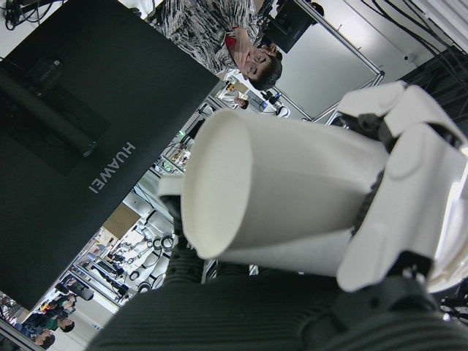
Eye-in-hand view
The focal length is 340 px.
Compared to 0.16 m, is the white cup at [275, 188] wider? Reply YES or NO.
NO
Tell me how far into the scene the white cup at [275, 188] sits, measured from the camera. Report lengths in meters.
approximately 0.104 m
